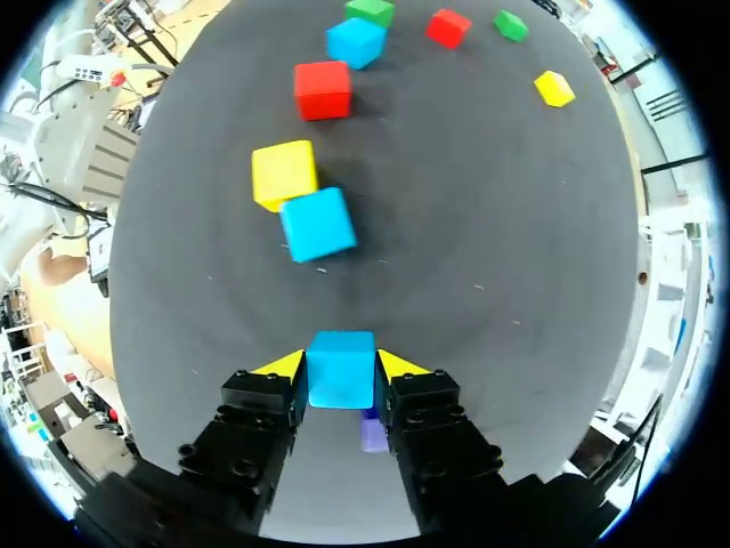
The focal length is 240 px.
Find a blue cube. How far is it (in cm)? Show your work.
Location: (315, 219)
Endpoints: (285, 234), (347, 215)
Apparent size = sqrt((347 - 285)^2 + (234 - 215)^2) = 65 px
Physical size ≈ 3.1 cm
Distance = focal length * physical size / apparent size = 240 * 3.1 / 65 = 11.4 cm
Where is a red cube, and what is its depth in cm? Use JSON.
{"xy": [323, 88], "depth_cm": 11.0}
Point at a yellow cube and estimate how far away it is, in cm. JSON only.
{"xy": [282, 168], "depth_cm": 11.0}
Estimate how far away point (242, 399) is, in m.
0.064
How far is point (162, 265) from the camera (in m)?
0.141
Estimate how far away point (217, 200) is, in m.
0.140
